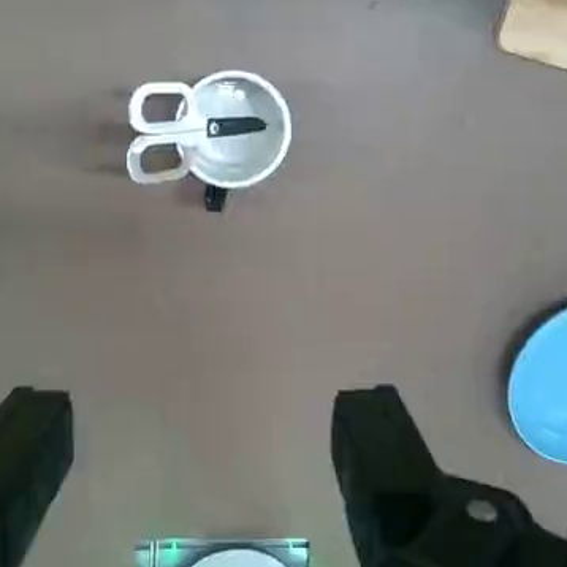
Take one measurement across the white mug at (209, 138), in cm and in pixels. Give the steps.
Actual size: about 9.2 cm
Endpoints: (209, 76), (209, 186)
Size in pixels = 186 - 76 = 110 px
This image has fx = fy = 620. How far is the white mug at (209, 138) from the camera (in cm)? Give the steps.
Depth = focal length * actual size / size in pixels = 620 * 9.2 / 110 = 51.9 cm
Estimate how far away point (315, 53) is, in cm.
57.8
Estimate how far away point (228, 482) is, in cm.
68.0
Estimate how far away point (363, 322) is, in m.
0.647
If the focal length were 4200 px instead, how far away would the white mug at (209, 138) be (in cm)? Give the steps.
Depth = focal length * actual size / size in pixels = 4200 * 9.2 / 110 = 351.3 cm
